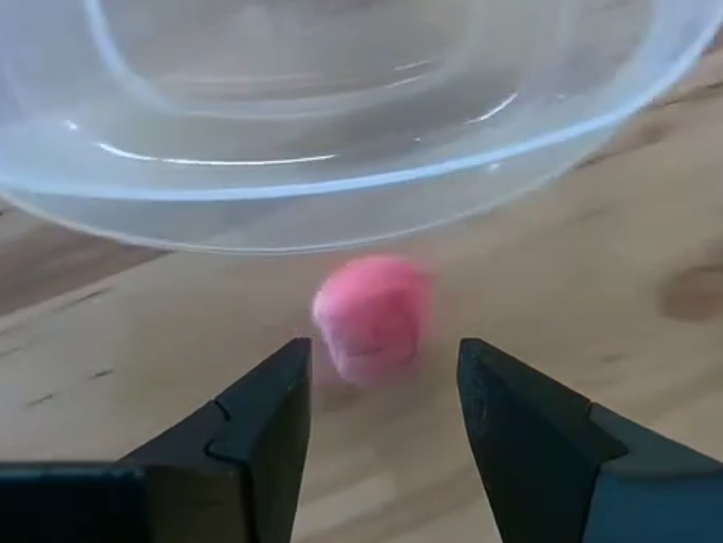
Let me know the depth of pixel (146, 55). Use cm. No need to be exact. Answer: 12 cm
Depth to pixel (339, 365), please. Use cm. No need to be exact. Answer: 13 cm
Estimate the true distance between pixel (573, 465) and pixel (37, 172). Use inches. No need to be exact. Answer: 5 in
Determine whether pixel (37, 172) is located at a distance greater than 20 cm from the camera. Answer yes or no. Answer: No
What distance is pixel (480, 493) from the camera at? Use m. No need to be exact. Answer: 0.14 m
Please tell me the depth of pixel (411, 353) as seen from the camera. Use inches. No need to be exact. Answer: 5 in
